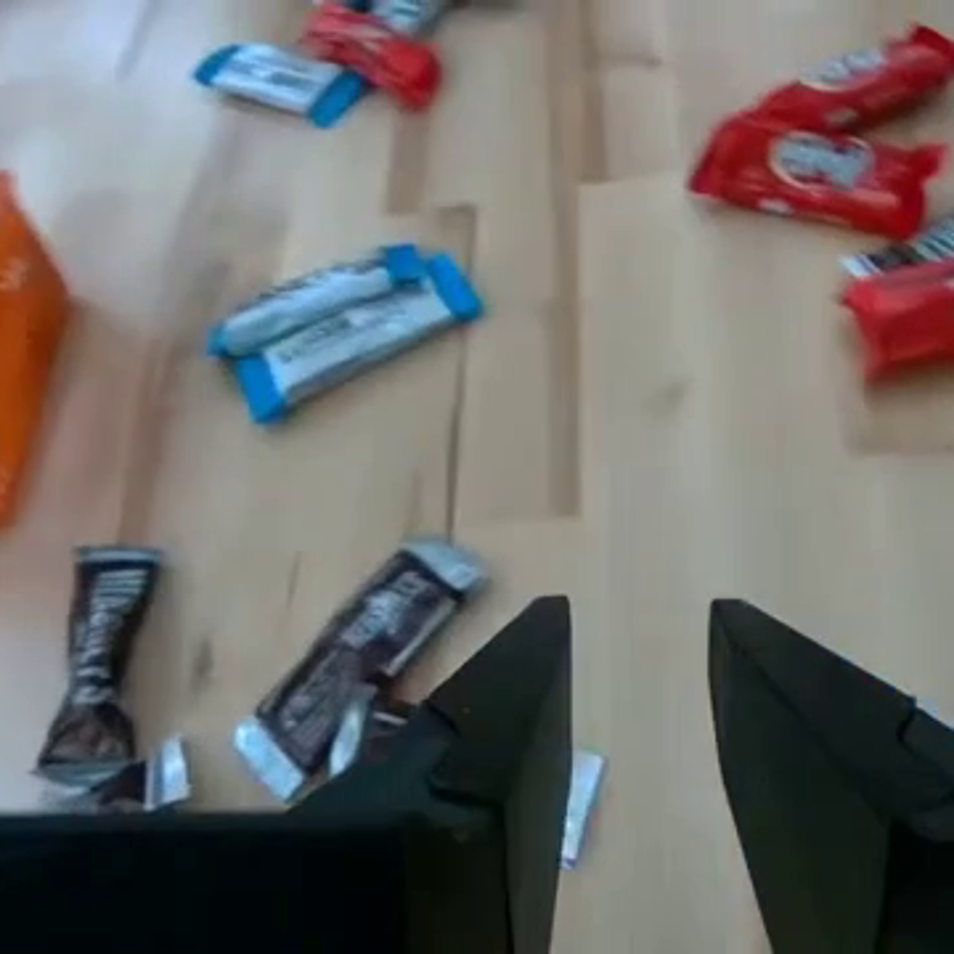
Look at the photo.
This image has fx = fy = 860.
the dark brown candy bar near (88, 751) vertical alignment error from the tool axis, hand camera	down by 11.1 cm
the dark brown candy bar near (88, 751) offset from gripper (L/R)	left by 15.7 cm
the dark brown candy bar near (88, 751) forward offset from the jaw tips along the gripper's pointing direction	12.2 cm
